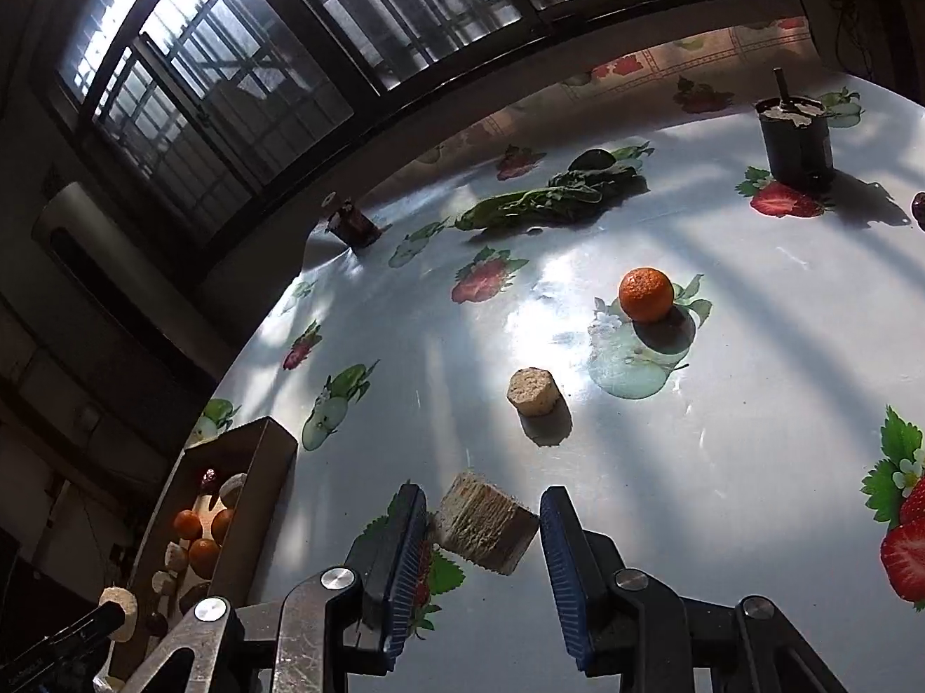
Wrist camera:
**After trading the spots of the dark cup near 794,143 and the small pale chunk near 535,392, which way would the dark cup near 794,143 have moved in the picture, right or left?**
left

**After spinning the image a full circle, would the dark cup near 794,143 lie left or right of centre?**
right

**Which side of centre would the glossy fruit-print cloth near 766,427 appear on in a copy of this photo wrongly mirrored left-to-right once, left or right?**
left

